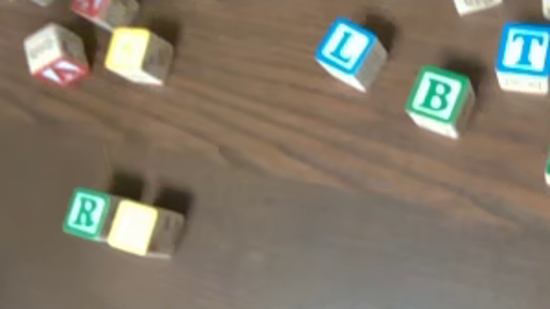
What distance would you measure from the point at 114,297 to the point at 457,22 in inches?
11.65

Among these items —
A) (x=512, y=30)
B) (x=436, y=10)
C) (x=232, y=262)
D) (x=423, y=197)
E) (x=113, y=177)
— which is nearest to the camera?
(x=512, y=30)

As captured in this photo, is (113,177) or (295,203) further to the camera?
(113,177)

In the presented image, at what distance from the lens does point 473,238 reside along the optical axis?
33.6cm

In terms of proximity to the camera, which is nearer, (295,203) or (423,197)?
(423,197)

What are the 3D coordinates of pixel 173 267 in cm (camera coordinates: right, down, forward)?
(-6.5, 7.6, 42.1)

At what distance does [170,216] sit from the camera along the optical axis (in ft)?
1.357

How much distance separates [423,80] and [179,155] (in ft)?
0.612

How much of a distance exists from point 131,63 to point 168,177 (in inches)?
3.24

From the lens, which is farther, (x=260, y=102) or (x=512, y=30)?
(x=260, y=102)

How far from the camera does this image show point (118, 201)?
1.393 ft

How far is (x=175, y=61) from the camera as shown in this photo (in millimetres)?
459

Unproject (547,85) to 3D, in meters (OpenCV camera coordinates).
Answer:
(0.155, -0.040, 0.319)

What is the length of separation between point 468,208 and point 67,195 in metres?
0.295

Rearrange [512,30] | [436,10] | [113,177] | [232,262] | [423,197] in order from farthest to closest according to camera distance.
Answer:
[113,177] → [232,262] → [436,10] → [423,197] → [512,30]

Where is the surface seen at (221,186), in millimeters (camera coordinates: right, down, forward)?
(-34, 22, 418)

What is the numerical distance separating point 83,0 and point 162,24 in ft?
0.187

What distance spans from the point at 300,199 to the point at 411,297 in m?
0.095

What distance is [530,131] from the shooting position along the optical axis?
334 mm

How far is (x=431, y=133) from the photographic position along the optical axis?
0.361 m

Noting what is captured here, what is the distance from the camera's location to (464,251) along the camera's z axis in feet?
1.104

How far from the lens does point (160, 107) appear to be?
0.455 meters

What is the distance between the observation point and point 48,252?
0.469 metres
